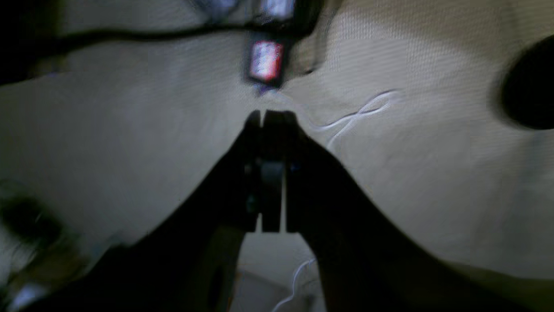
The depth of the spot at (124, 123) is 281 millimetres.
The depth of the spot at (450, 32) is 184 millimetres.
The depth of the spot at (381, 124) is 231 millimetres.
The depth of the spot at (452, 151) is 231 millimetres.
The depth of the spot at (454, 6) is 175 millimetres.
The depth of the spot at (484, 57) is 188 millimetres.
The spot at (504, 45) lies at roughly 182 millimetres from the camera.
